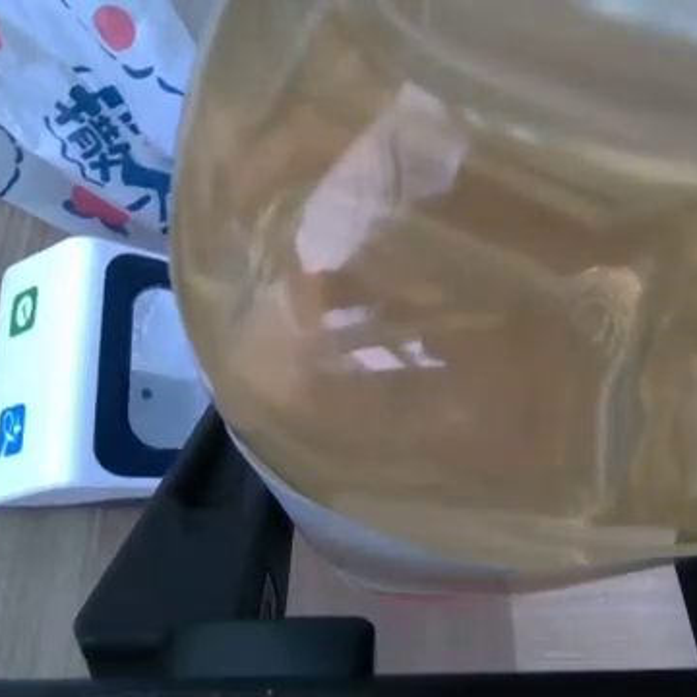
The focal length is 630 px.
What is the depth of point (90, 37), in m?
0.218
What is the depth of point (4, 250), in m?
0.254
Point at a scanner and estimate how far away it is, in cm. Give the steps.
Location: (62, 395)
Endpoints: (83, 504), (115, 243)
Apparent size = sqrt((115 - 83)^2 + (504 - 243)^2) = 263 px
True size: about 9.4 cm
Distance = focal length * true size / apparent size = 630 * 9.4 / 263 = 22.5 cm
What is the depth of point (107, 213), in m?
0.279
